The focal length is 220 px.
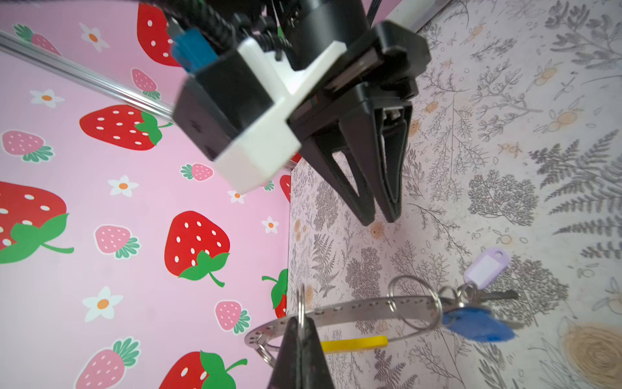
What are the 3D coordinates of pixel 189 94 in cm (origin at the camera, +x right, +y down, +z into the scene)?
(-4.1, -3.7, 7.9)

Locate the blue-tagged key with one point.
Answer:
(478,325)

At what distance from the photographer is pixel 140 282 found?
0.51 meters

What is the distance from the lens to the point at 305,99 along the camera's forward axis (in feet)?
0.47

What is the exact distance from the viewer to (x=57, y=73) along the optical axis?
626 millimetres

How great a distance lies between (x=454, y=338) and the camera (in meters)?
0.24

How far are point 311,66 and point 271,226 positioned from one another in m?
0.67

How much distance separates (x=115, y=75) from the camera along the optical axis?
65.5 cm

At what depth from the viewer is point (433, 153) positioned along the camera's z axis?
331mm

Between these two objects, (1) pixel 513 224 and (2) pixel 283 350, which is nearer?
(2) pixel 283 350

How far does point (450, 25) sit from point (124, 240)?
0.79m

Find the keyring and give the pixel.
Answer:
(487, 268)

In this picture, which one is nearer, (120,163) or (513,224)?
(513,224)

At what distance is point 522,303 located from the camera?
0.670 ft

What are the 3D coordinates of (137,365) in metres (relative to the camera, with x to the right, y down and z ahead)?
(-0.334, 0.306, 0.441)

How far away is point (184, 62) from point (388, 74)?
0.11 metres

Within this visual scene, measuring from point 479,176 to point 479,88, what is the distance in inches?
4.80

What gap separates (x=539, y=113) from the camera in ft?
0.76
